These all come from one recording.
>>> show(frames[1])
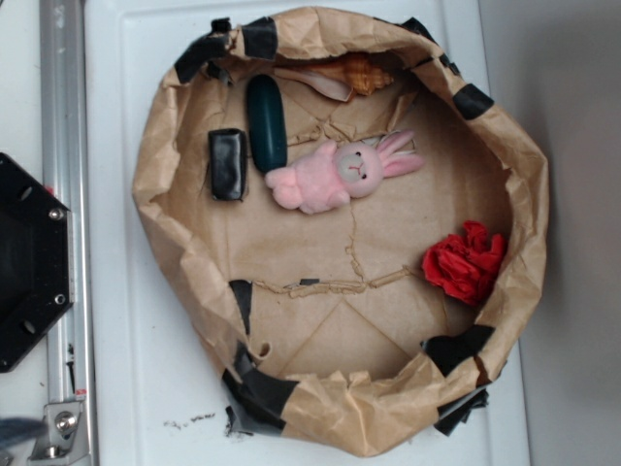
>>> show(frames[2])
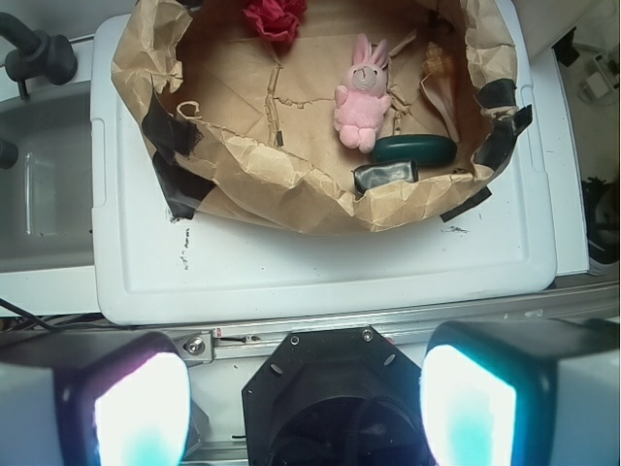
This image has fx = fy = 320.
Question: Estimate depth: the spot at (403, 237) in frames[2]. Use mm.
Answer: 286mm

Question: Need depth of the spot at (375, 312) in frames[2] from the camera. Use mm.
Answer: 285mm

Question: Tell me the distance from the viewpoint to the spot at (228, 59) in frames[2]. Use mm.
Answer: 283mm

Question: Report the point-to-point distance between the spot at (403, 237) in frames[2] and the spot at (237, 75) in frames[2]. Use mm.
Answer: 208mm

